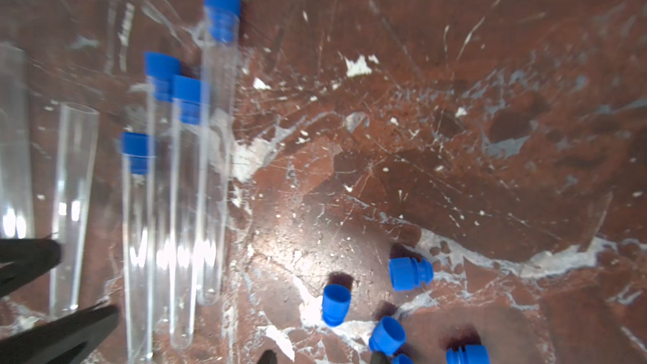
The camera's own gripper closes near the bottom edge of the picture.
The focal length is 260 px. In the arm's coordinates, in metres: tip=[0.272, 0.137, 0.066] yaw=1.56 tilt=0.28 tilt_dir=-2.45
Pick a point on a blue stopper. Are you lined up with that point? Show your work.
Blue stopper: at (336, 295)
Where the gripper would land: (341, 282)
Gap right in the picture ≈ -0.002 m
Gap up in the picture ≈ -0.005 m
Picture right, in the arm's axes = (cos(yaw), sin(yaw)) = (cos(1.56), sin(1.56)) = (0.011, 1.000)
Picture up, in the arm's axes = (-sin(yaw), cos(yaw)) = (-1.000, 0.011)
Move = gap right * picture right + gap up * picture up = -0.002 * (0.011, 1.000) + (-0.005) * (-1.000, 0.011) = (0.005, -0.002) m
New position = tip + move = (0.272, 0.137) + (0.005, -0.002) = (0.277, 0.135) m
Length of the move = sqrt(0.005^2 + (-0.002)^2) = 0.005 m
Lined up (within 0.02 m)? 0.005 < 0.02, so yes
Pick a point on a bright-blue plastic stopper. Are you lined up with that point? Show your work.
Bright-blue plastic stopper: at (411, 273)
Where the gripper would land: (341, 282)
Gap right in the picture ≈ 0.036 m
Gap up in the picture ≈ 0.013 m
Picture right, in the arm's axes = (cos(yaw), sin(yaw)) = (cos(1.56), sin(1.56)) = (0.011, 1.000)
Picture up, in the arm's axes = (-sin(yaw), cos(yaw)) = (-1.000, 0.011)
Move = gap right * picture right + gap up * picture up = 0.036 * (0.011, 1.000) + 0.013 * (-1.000, 0.011) = (-0.013, 0.036) m
New position = tip + move = (0.272, 0.137) + (-0.013, 0.036) = (0.259, 0.173) m
Length of the move = sqrt((-0.013)^2 + 0.036^2) = 0.038 m
Lined up (within 0.02 m)? 0.038 >= 0.02, so no
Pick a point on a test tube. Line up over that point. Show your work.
Test tube: at (79, 118)
Where the gripper would land: (341, 282)
Gap right in the picture ≈ -0.162 m
Gap up in the picture ≈ 0.084 m
Picture right, in the arm's axes = (cos(yaw), sin(yaw)) = (cos(1.56), sin(1.56)) = (0.011, 1.000)
Picture up, in the arm's axes = (-sin(yaw), cos(yaw)) = (-1.000, 0.011)
Move = gap right * picture right + gap up * picture up = -0.162 * (0.011, 1.000) + 0.084 * (-1.000, 0.011) = (-0.086, -0.161) m
New position = tip + move = (0.272, 0.137) + (-0.086, -0.161) = (0.186, -0.024) m
Length of the move = sqrt((-0.086)^2 + (-0.161)^2) = 0.183 m
Lined up to begin with (within 0.02 m)? 0.183 >= 0.02, so no
